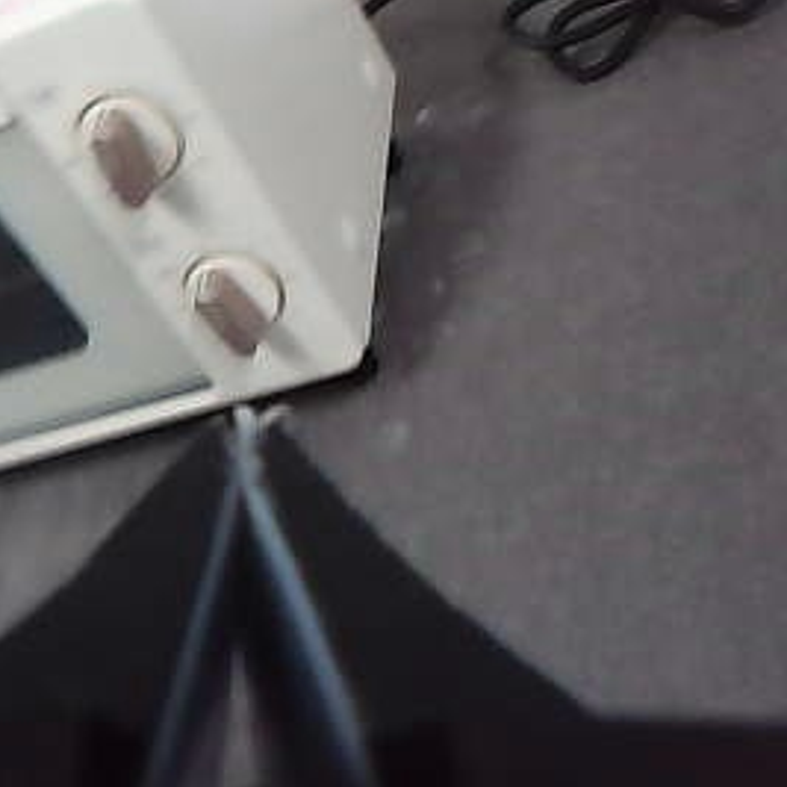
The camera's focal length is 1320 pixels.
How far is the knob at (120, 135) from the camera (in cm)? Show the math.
Actual size ≈ 3.6 cm
Endpoints: (91, 106), (164, 179)
Size in the image = √((164 − 91)² + (179 − 106)²) = 103 px
Distance from the camera = focal length × actual size / size in the image = 1320 × 3.6 / 103 = 46.1 cm
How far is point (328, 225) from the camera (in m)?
0.507
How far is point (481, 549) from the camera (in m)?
0.443
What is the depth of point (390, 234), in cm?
60.7
